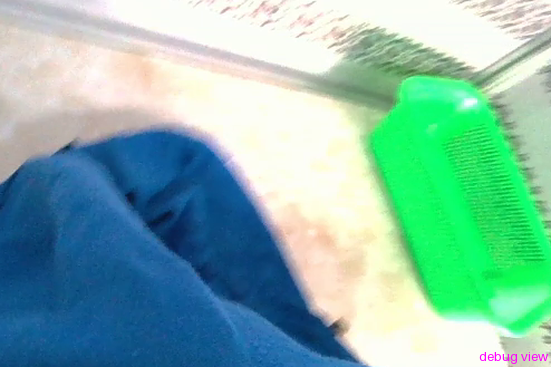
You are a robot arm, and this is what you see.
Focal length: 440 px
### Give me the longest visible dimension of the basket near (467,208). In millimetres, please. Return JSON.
{"answer_mm": 369}

